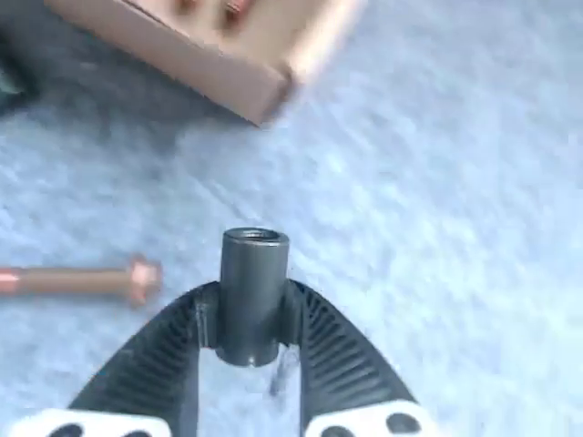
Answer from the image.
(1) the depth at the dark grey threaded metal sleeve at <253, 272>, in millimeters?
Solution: 111
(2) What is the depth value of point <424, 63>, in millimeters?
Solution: 179
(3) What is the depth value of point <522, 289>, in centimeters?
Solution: 19.2
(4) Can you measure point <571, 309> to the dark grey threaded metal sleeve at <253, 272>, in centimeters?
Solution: 17.2
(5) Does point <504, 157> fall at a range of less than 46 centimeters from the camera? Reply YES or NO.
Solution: YES.
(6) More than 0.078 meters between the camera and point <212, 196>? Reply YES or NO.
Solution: YES.
